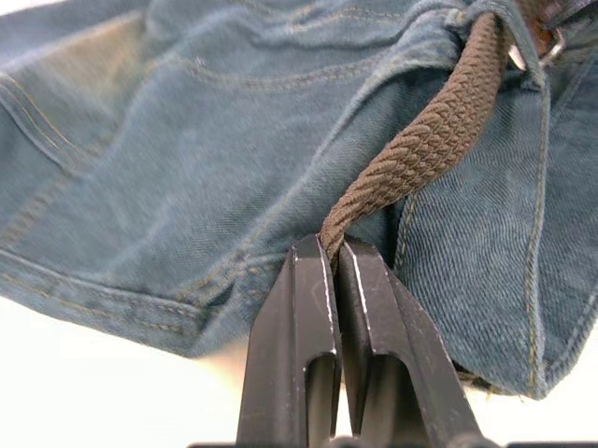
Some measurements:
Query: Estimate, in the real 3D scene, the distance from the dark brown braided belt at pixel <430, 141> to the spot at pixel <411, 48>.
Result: 4.3 cm
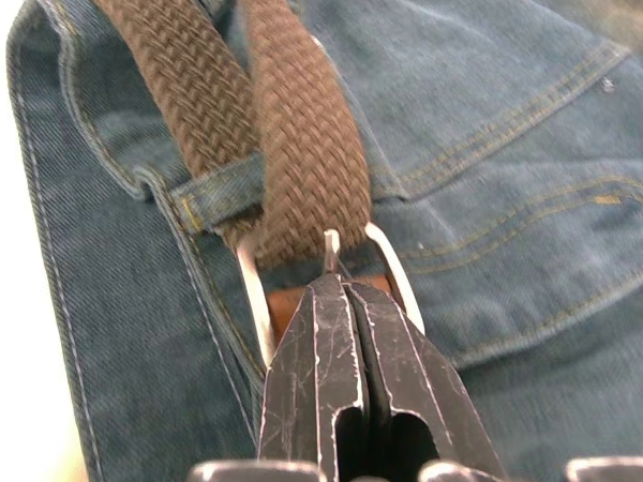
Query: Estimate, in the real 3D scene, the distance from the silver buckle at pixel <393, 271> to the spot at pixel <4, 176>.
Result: 12.7 cm
